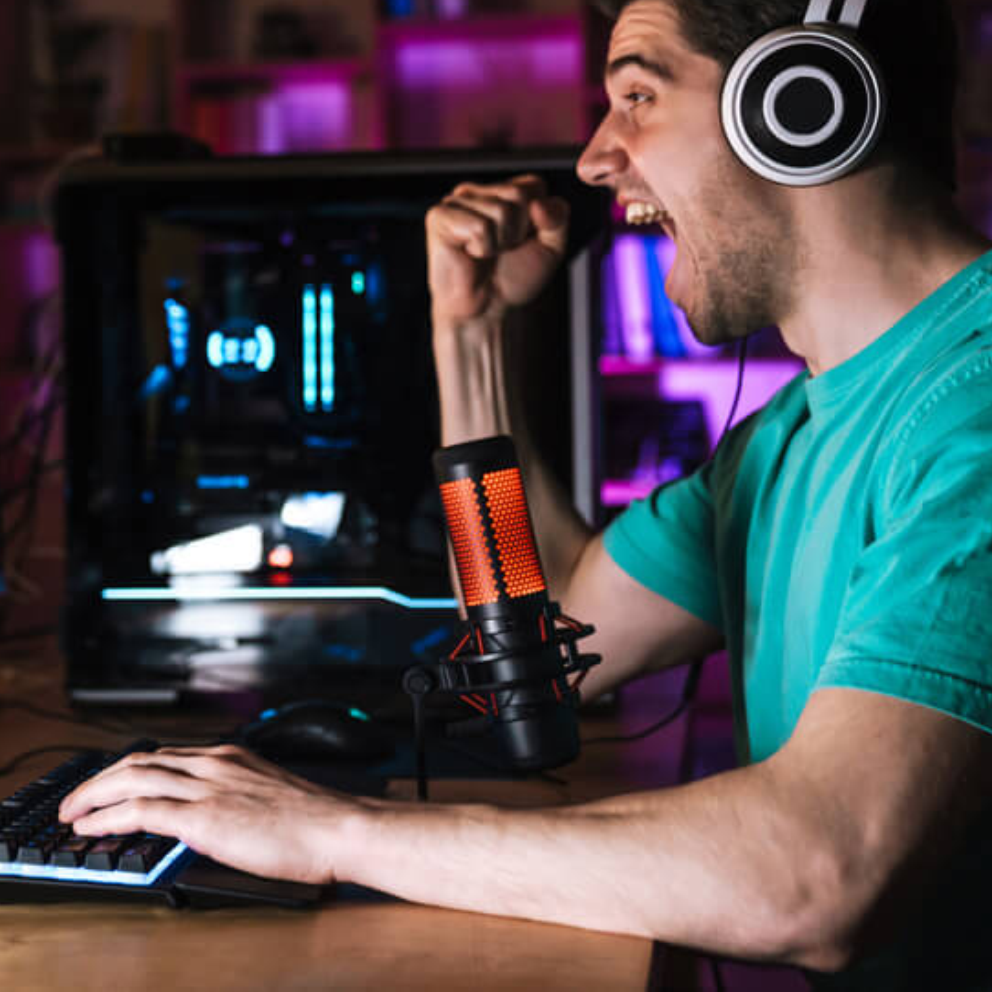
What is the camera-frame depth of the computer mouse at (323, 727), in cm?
102.3
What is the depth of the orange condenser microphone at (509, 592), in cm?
85.5
